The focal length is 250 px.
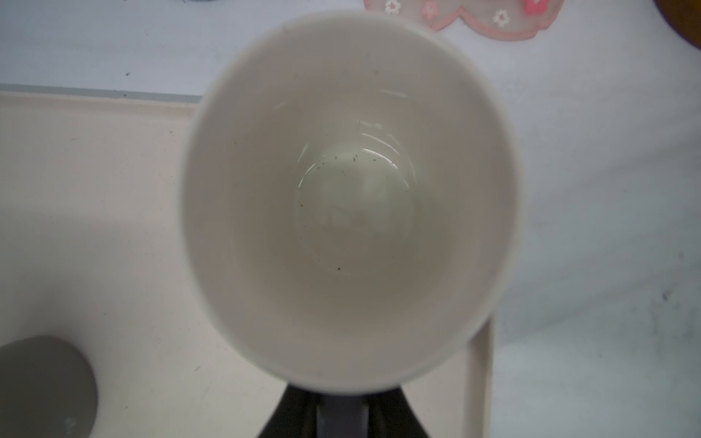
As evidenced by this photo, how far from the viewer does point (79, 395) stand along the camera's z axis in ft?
0.466

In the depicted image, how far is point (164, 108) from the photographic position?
0.157 metres

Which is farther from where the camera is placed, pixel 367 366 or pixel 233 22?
pixel 233 22

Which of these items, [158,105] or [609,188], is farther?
[158,105]

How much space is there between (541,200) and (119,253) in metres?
0.257

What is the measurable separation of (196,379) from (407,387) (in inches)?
4.86

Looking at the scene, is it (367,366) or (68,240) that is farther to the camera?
(68,240)

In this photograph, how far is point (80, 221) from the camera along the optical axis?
159 millimetres

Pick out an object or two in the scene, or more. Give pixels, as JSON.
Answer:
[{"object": "white cup", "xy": [352, 197]}]

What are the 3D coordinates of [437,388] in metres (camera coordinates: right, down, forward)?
(0.053, 0.093, 0.135)

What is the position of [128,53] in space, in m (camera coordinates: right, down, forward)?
(-0.146, -0.099, 0.168)

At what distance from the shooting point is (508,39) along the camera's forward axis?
0.481 ft

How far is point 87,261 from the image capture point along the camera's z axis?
0.515ft

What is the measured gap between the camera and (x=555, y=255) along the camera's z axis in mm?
137

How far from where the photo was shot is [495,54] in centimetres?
14.7

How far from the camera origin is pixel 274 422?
0.057m

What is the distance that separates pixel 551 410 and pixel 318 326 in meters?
0.146

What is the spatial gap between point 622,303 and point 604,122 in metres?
0.095
